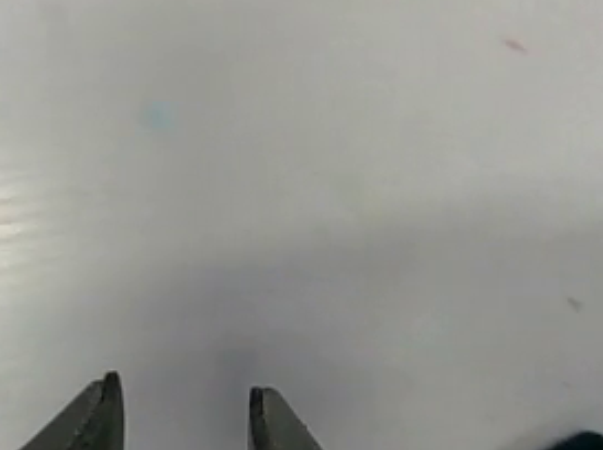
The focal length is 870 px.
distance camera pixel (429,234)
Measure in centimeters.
24.0 centimeters.
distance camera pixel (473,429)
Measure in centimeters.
24.1 centimeters.
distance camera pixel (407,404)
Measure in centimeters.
23.6 centimeters.
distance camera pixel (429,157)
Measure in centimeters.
24.1 centimeters.
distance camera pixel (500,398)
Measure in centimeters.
24.4 centimeters.
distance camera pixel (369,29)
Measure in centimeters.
23.8 centimeters.
